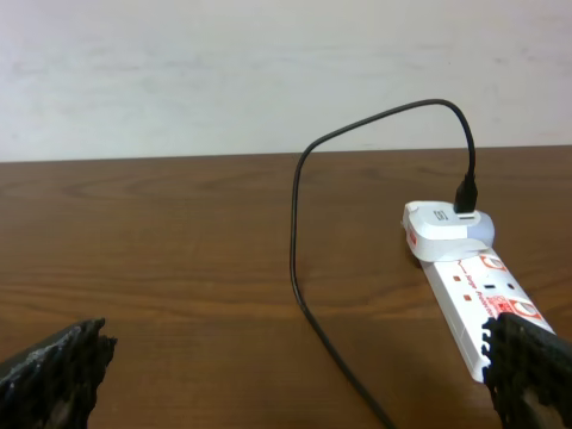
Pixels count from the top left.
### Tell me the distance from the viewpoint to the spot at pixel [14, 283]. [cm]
38.0 cm.

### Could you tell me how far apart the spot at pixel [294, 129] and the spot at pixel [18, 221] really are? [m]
0.394 m.

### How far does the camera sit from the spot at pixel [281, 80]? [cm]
56.0 cm.

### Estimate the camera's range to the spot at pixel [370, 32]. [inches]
20.7 in.

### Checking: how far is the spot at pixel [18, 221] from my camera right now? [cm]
48.2 cm.

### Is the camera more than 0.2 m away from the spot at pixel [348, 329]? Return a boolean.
True

